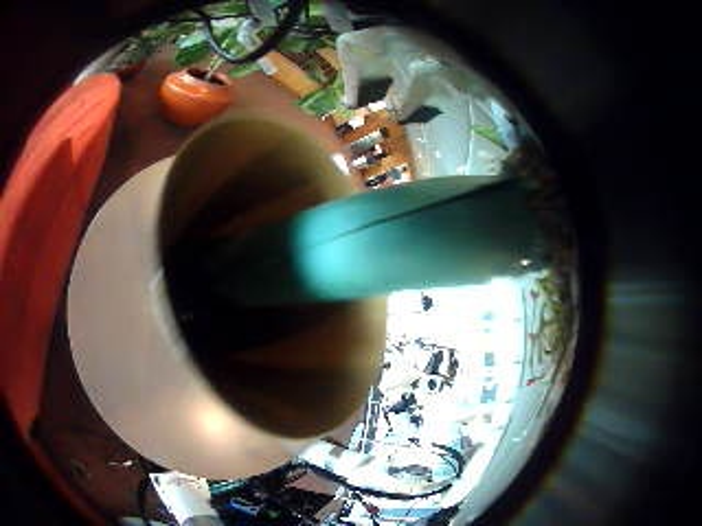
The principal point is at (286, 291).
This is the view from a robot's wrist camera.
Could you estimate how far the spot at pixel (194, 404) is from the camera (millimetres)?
222

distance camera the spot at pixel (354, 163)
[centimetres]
498.6

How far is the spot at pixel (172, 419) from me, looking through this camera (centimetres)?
18.8

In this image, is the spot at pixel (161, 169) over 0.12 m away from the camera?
yes

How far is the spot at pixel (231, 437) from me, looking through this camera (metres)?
0.249

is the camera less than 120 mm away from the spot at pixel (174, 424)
no

